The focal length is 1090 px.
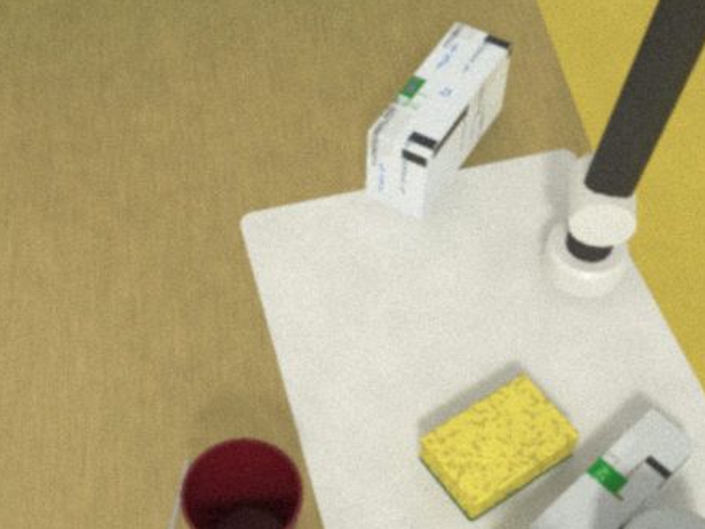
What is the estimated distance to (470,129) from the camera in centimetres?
103.7

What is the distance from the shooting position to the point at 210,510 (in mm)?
813

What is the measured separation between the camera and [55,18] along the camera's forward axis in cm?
119.1

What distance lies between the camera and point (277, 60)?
1154 millimetres

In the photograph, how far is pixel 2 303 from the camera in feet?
3.149

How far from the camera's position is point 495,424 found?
0.854 m

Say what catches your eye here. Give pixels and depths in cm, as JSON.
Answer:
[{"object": "cup", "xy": [244, 505], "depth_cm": 83.9}, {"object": "sponge", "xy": [497, 446], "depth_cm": 84.3}]

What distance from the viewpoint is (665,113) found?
807 mm

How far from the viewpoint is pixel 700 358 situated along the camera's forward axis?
1.810 meters
